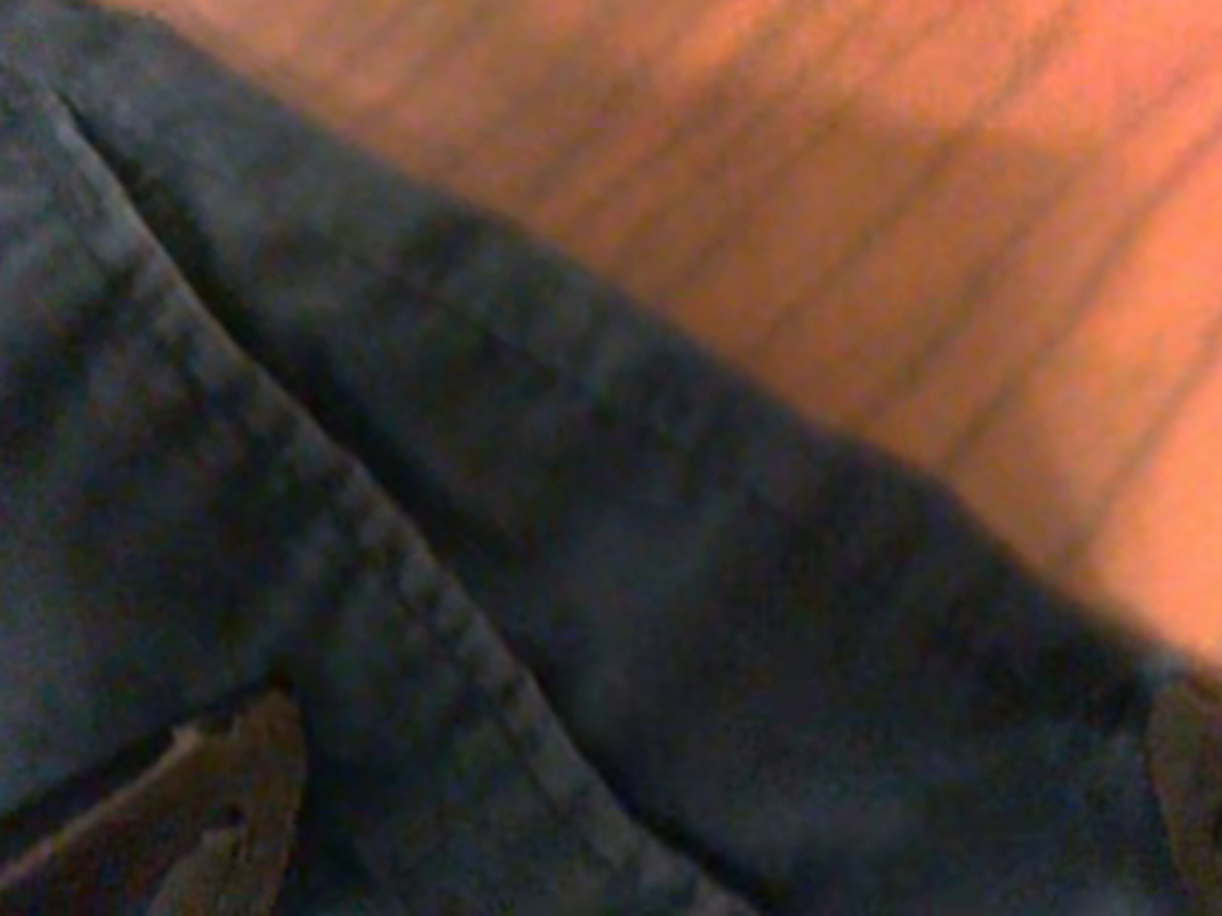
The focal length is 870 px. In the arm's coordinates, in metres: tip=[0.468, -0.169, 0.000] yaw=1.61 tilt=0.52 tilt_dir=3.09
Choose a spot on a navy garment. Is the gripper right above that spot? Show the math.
Navy garment: pixel (291, 438)
Going straight down, the gripper lands at: (714, 734)
Gap right in the picture ≈ -0.051 m
Gap up in the picture ≈ 0.034 m
Picture right, in the arm's axes = (cos(yaw), sin(yaw)) = (cos(1.61), sin(1.61)) = (-0.039, 0.999)
Picture up, in the arm's axes = (-sin(yaw), cos(yaw)) = (-0.999, -0.039)
Move = gap right × picture right + gap up × picture up = -0.051 × (-0.039, 0.999) + 0.034 × (-0.999, -0.039) = (-0.032, -0.052) m
Target = tip + move = (0.468, -0.169) + (-0.032, -0.052) = (0.436, -0.221) m
Length of the move = √((-0.032)² + (-0.052)²) = 0.061 m
Lined up (within 0.02 m)? 0.061 ≥ 0.02, so no
